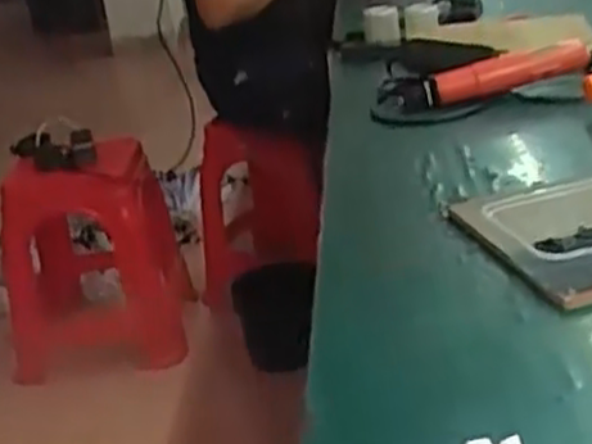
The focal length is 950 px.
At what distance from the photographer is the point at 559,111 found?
1077 millimetres

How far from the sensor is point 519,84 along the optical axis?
1177mm

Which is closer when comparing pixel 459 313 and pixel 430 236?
pixel 459 313

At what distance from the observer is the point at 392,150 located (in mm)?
1075

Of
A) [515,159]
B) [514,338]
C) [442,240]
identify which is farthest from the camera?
[515,159]

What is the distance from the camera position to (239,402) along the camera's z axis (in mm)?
2152

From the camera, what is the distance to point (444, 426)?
580 mm

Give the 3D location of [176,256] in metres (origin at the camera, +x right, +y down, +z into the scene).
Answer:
(-0.321, 0.091, 2.582)

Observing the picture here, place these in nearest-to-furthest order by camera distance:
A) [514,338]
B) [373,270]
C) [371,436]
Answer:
[371,436], [514,338], [373,270]

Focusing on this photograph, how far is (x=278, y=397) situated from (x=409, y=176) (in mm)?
1176

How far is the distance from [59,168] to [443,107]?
1354mm

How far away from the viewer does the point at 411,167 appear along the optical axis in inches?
39.68

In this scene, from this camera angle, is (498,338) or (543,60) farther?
(543,60)

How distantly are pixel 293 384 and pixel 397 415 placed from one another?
4.797 ft

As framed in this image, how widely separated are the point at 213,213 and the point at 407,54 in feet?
5.058

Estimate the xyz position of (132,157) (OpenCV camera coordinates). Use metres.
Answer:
(-0.380, -0.152, 2.237)

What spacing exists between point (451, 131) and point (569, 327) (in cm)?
47.7

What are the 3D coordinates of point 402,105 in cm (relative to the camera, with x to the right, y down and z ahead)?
(13.5, -14.7, 119.1)

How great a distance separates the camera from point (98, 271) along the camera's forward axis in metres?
2.578

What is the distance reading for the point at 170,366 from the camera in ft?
7.652

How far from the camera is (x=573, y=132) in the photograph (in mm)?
1035

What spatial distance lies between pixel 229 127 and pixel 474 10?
1.222 m

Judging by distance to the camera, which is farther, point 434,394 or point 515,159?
point 515,159
